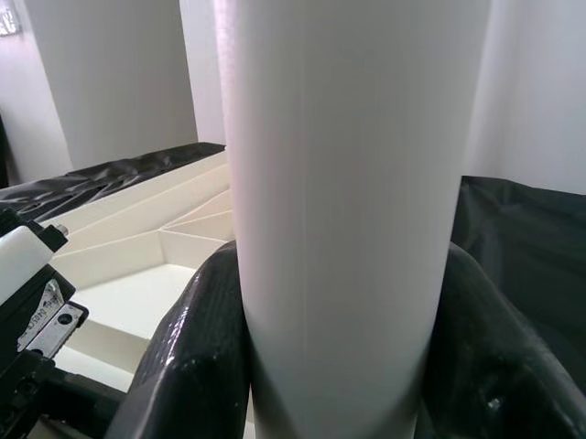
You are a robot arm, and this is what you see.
[request] Does the spot at pixel (x=157, y=252) fall at a range of less than 20 centimeters from the camera? Write 1 for yes and 0 for no.
[reply] 0
[request] Who is nearer to the camera, the spot at pixel (x=54, y=421) or the spot at pixel (x=130, y=252)?
[reply] the spot at pixel (x=54, y=421)
[request] Which of the spot at pixel (x=382, y=176) or the spot at pixel (x=190, y=230) is the shorter distance from the camera?
[reply] the spot at pixel (x=382, y=176)
[request] What's the distance to the spot at pixel (x=403, y=319) from the camera position? A rough figure will do.
[reply] 6 centimeters
